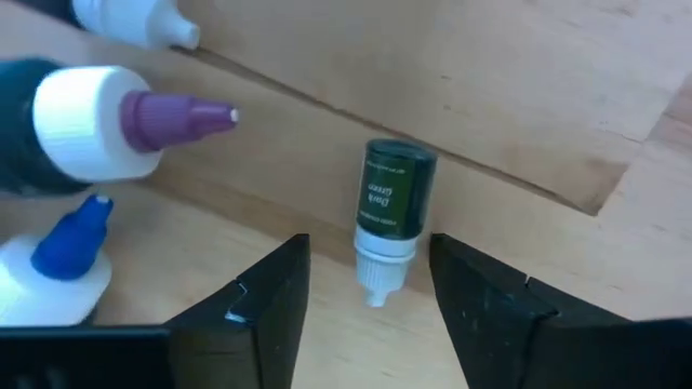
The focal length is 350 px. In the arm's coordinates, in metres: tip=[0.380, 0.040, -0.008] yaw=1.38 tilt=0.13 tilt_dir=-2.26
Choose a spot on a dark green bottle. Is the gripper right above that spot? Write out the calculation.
Dark green bottle: pixel (396, 195)
Spot straight below the gripper: (379, 253)
Offset right in the picture ~ 0.004 m
Offset up in the picture ~ 0.023 m
Picture right, in the arm's axes = (cos(yaw), sin(yaw)) = (cos(1.38), sin(1.38)) = (0.190, 0.982)
Picture up, in the arm's axes = (-sin(yaw), cos(yaw)) = (-0.982, 0.190)
Move = offset right * picture right + offset up * picture up = 0.004 * (0.190, 0.982) + 0.023 * (-0.982, 0.190) = (-0.022, 0.008) m
Goal = tip + move = (0.380, 0.040) + (-0.022, 0.008) = (0.358, 0.048) m
Length of the move = sqrt((-0.022)**2 + 0.008**2) = 0.023 m
Lined up (within 0.02 m)? 0.023 >= 0.02, so no
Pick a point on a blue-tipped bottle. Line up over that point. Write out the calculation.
Blue-tipped bottle: pixel (65, 254)
Spot straight below the gripper: (379, 253)
Offset right in the picture ~ -0.082 m
Offset up in the picture ~ 0.007 m
Picture right, in the arm's axes = (cos(yaw), sin(yaw)) = (cos(1.38), sin(1.38)) = (0.190, 0.982)
Picture up, in the arm's axes = (-sin(yaw), cos(yaw)) = (-0.982, 0.190)
Move = offset right * picture right + offset up * picture up = -0.082 * (0.190, 0.982) + 0.007 * (-0.982, 0.190) = (-0.022, -0.079) m
Goal = tip + move = (0.380, 0.040) + (-0.022, -0.079) = (0.358, -0.039) m
Length of the move = sqrt((-0.022)**2 + (-0.079)**2) = 0.082 m
Lined up before moving (within 0.02 m)? 0.082 >= 0.02, so no
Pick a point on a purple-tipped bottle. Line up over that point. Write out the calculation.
Purple-tipped bottle: pixel (96, 123)
Spot straight below the gripper: (379, 253)
Offset right in the picture ~ -0.064 m
Offset up in the picture ~ 0.042 m
Picture right, in the arm's axes = (cos(yaw), sin(yaw)) = (cos(1.38), sin(1.38)) = (0.190, 0.982)
Picture up, in the arm's axes = (-sin(yaw), cos(yaw)) = (-0.982, 0.190)
Move = offset right * picture right + offset up * picture up = -0.064 * (0.190, 0.982) + 0.042 * (-0.982, 0.190) = (-0.053, -0.055) m
Goal = tip + move = (0.380, 0.040) + (-0.053, -0.055) = (0.327, -0.015) m
Length of the move = sqrt((-0.053)**2 + (-0.055)**2) = 0.076 m
Lined up before moving (within 0.02 m)? 0.076 >= 0.02, so no
